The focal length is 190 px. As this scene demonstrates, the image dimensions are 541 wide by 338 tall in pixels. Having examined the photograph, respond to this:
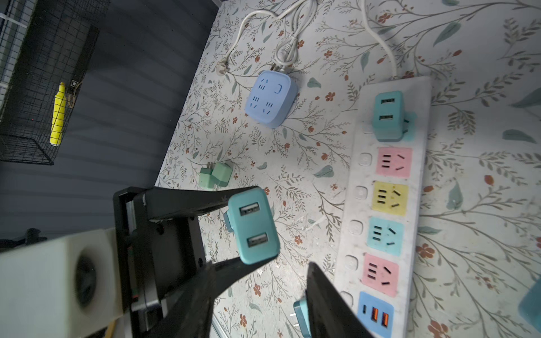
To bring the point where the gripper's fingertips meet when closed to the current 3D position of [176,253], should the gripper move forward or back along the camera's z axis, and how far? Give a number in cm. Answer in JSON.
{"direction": "forward", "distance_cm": 5.6}

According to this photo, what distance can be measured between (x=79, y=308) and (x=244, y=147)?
379 mm

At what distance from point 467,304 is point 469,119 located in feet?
0.614

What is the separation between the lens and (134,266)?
0.407ft

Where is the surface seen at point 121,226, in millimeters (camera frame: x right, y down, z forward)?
(-97, 41, 133)

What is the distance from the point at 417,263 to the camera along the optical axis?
0.224 meters

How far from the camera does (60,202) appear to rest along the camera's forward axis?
55.7cm

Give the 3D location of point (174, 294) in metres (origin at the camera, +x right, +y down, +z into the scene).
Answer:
(-0.055, 0.078, 0.122)

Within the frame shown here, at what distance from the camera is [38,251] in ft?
0.210

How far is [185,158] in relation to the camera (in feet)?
1.943

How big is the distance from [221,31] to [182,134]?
33.1 centimetres

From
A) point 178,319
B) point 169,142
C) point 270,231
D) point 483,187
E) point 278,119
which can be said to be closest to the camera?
point 178,319

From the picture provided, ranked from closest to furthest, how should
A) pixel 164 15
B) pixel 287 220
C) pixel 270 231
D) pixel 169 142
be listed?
pixel 270 231 < pixel 287 220 < pixel 164 15 < pixel 169 142

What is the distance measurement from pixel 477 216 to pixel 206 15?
0.812m

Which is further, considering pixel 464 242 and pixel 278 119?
pixel 278 119

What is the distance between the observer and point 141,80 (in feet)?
1.937

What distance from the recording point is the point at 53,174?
0.526 meters

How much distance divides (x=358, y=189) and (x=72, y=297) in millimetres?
267

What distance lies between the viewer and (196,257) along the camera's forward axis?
167mm

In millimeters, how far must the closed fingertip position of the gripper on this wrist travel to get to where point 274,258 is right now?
28

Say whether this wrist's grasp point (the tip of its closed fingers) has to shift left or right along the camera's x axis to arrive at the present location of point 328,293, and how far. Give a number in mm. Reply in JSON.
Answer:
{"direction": "right", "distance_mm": 27}

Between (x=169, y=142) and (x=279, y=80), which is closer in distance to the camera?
(x=279, y=80)

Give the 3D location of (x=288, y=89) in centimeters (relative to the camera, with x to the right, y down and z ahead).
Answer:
(5.1, -13.1, 35.5)

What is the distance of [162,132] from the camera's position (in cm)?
67.9

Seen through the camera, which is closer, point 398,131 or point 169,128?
point 398,131

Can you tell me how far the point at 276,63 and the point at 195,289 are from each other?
0.428 m

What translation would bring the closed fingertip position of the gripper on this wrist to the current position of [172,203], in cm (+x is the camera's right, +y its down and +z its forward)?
(-6.2, -2.5, 4.1)
